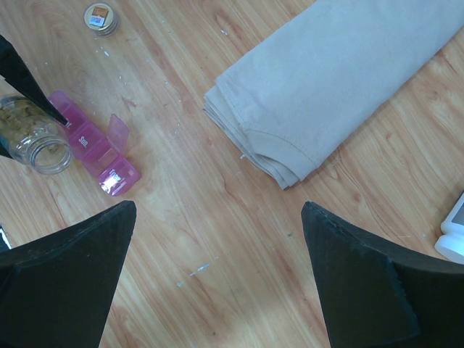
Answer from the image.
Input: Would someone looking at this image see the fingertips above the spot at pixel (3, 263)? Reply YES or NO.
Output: YES
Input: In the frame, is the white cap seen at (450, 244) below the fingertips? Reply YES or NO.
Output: YES
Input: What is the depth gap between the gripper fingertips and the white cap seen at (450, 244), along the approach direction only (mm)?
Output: Around 46 mm
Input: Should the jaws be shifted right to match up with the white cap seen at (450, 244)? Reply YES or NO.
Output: YES
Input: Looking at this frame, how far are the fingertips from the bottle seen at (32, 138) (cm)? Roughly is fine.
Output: Around 21 cm
